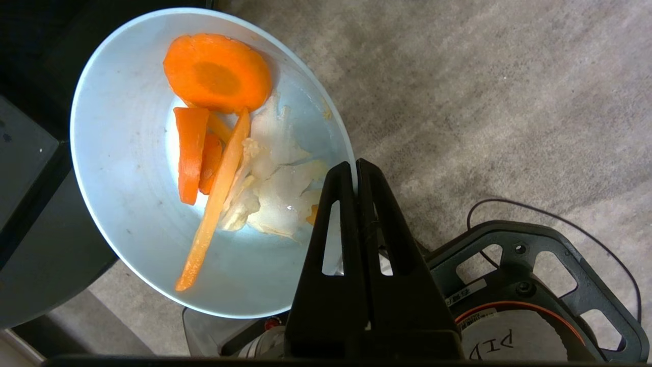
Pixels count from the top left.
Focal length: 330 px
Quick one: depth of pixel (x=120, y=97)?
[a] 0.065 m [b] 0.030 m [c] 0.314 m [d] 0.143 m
[d] 0.143 m

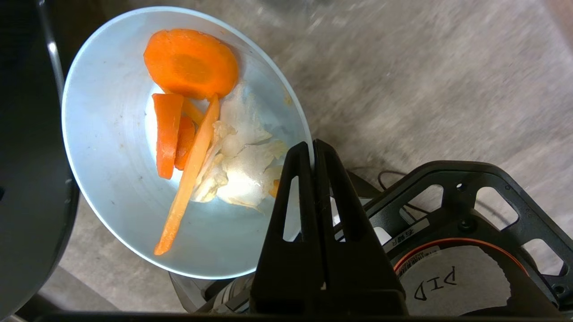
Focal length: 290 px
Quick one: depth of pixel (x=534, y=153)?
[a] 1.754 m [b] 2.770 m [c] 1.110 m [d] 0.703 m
[d] 0.703 m

